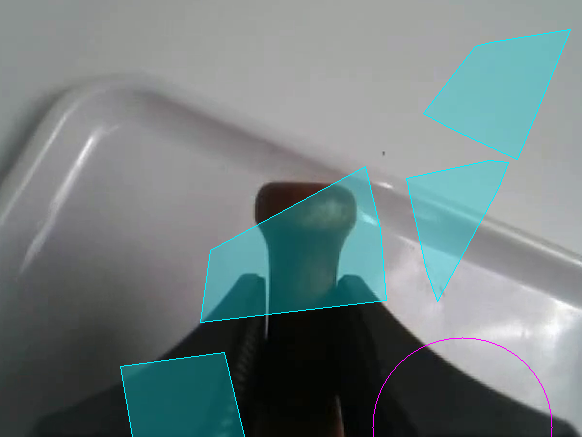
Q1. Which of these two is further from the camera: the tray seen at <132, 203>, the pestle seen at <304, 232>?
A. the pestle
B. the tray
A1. B.

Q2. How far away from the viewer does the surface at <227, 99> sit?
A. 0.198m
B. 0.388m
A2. A.

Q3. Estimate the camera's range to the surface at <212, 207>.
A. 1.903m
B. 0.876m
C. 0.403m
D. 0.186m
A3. D.

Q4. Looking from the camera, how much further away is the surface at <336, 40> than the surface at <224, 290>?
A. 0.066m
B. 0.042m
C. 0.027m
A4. B.

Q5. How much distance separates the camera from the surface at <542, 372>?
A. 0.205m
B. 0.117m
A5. A.

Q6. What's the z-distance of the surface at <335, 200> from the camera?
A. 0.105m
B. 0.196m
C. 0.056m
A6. A.

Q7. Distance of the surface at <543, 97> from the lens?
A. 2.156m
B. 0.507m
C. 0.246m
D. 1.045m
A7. C.

